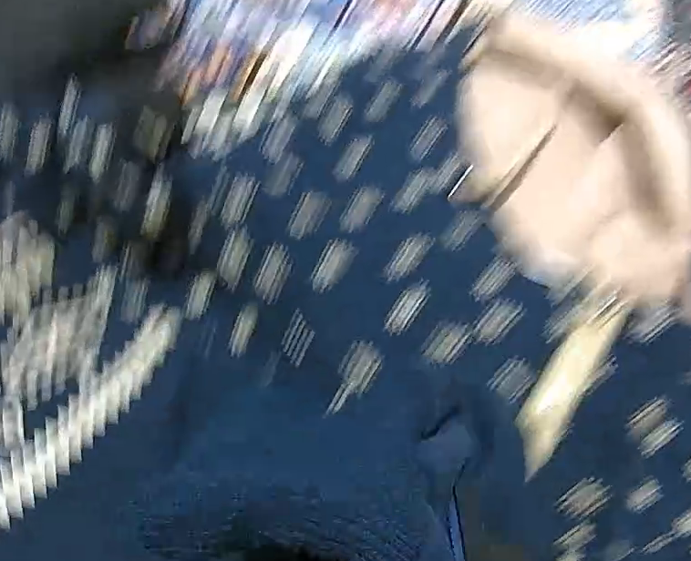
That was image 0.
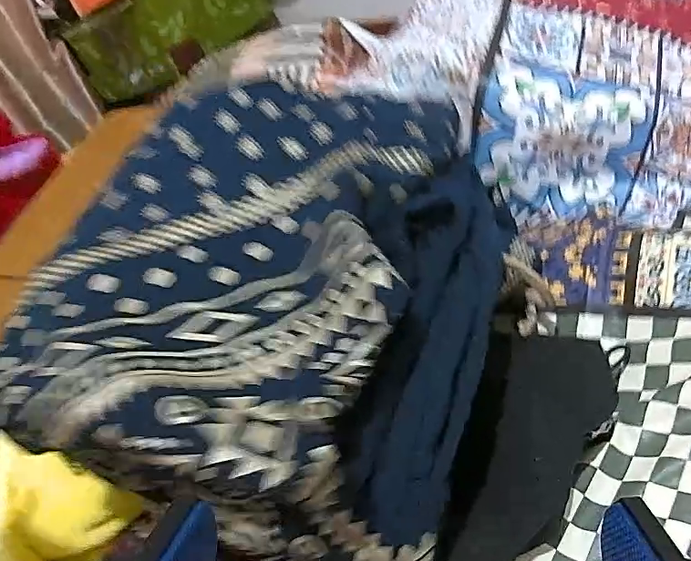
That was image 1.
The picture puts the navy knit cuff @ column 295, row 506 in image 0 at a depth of 9.3 cm.
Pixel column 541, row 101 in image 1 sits 38.3 cm from the camera.
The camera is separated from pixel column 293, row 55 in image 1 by 86.6 cm.
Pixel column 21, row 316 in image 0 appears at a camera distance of 19.3 cm.
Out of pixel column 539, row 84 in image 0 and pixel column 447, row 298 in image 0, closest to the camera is pixel column 447, row 298 in image 0.
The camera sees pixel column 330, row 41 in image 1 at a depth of 86.3 cm.
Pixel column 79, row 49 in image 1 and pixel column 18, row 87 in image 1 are 20.7 cm apart.
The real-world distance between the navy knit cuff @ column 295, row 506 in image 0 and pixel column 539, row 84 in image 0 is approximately 29.1 cm.
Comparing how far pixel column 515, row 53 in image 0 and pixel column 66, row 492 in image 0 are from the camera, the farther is pixel column 515, row 53 in image 0.
